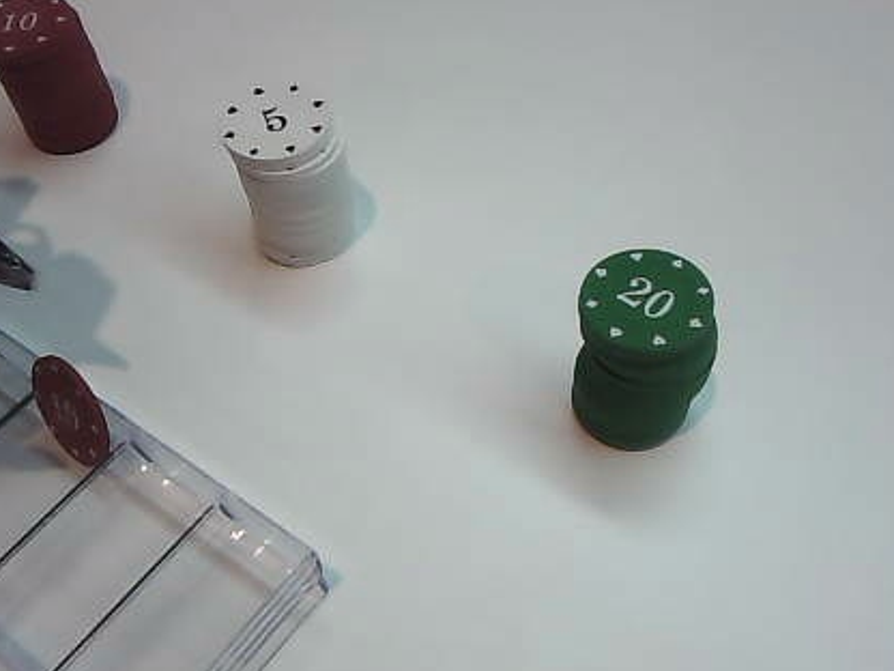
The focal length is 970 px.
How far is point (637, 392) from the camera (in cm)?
29.3
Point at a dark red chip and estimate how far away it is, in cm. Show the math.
Location: (71, 409)
Edges: (40, 357), (101, 461)
Apparent size = √((101 - 40)² + (461 - 357)²) = 121 px
True size ≈ 3.8 cm
Distance = focal length × true size / apparent size = 970 × 3.8 / 121 = 30.5 cm
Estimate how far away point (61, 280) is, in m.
0.38
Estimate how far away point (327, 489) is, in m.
0.32
